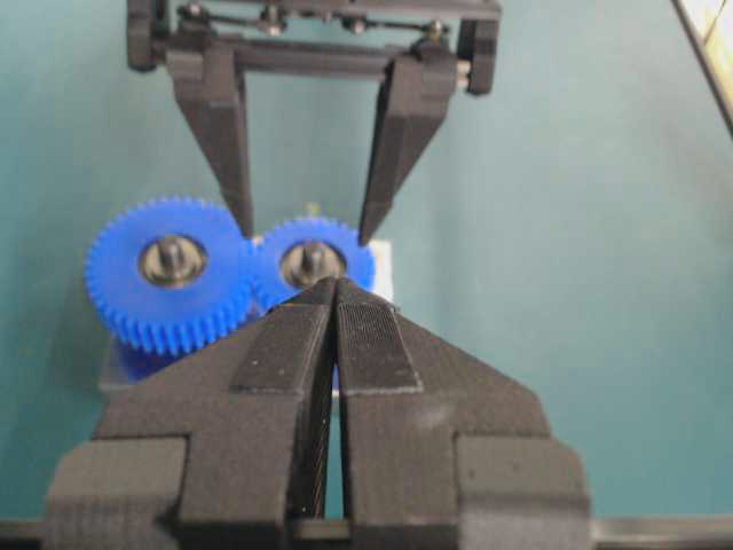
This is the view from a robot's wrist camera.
How much more remote from the camera is the spot at (699, 225) than the spot at (379, 403)?
[A] 735 millimetres
[B] 171 millimetres
[C] 1526 millimetres
[D] 354 millimetres
Answer: D
How far would I have to move to get from the spot at (699, 225) to the spot at (167, 300) in a straight line?
[A] 316 millimetres
[B] 520 millimetres
Answer: A
At what distance from the camera does the spot at (167, 300) appear?
[A] 323 millimetres
[B] 169 millimetres
[C] 46 millimetres
[D] 88 millimetres
Answer: A
